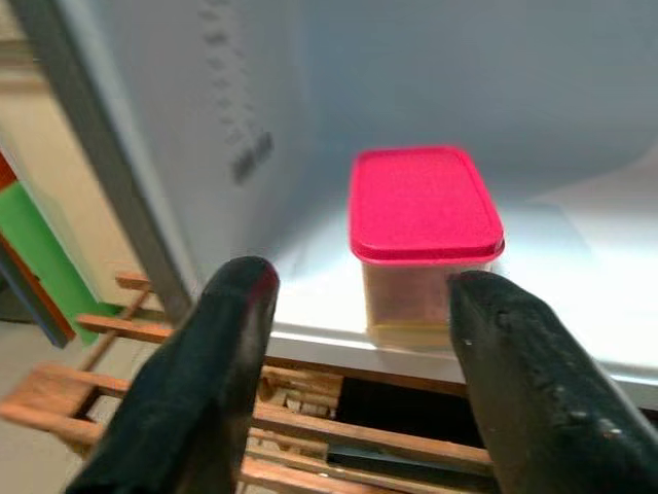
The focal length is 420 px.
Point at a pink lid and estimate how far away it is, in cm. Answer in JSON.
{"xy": [422, 205], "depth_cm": 17.8}
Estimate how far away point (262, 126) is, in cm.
28.3
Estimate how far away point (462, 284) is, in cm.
8.8
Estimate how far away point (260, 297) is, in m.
0.083
